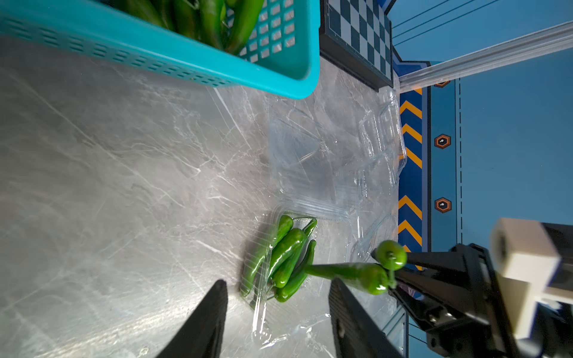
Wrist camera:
- if the hand moves 0.15 metres straight ahead, does it still fall short of the curved pepper at (x=281, y=276)
(yes/no)
- no
- Determine how far the end effector tips are from the teal basket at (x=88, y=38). I need it in metres. Tell me briefly.
- Looks like 0.124 metres.
